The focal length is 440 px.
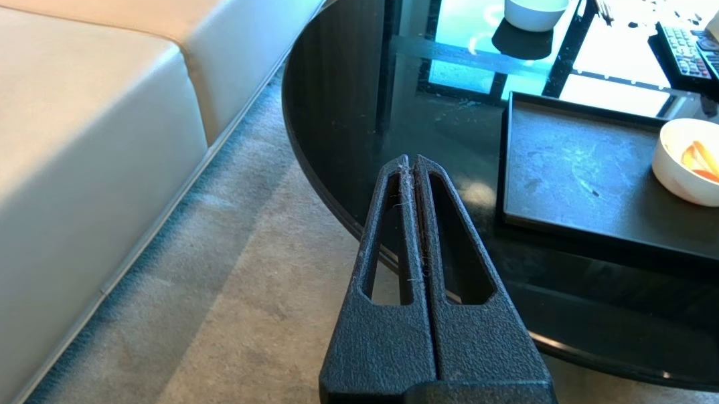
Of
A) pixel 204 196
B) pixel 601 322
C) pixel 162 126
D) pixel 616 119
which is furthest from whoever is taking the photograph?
pixel 204 196

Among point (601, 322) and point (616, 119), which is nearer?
point (601, 322)

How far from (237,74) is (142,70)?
322mm

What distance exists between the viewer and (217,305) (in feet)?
2.968

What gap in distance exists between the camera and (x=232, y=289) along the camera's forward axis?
929 millimetres

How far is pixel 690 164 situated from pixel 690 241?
0.436 ft

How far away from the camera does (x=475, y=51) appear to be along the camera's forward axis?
0.744 m

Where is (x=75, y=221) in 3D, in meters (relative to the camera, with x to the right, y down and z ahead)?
(-0.412, 0.029, 0.649)

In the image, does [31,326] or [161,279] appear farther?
[161,279]

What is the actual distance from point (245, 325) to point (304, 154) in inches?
18.52

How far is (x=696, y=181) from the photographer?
0.481 metres

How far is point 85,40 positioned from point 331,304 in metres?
0.661

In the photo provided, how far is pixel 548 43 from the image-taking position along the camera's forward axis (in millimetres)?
781

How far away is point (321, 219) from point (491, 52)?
534 millimetres

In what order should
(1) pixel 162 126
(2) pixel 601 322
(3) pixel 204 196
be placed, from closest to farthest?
(2) pixel 601 322 → (1) pixel 162 126 → (3) pixel 204 196

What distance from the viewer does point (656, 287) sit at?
1.441ft

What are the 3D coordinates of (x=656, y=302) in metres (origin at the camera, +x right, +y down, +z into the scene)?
(0.296, 0.101, 0.428)

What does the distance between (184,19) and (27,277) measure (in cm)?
52.8

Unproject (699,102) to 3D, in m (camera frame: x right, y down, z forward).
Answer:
(0.541, -0.159, 0.674)

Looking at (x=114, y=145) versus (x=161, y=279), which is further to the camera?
(x=161, y=279)

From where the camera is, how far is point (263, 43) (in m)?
1.136

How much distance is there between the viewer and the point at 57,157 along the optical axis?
0.593 m

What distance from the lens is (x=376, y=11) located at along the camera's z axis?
0.817m
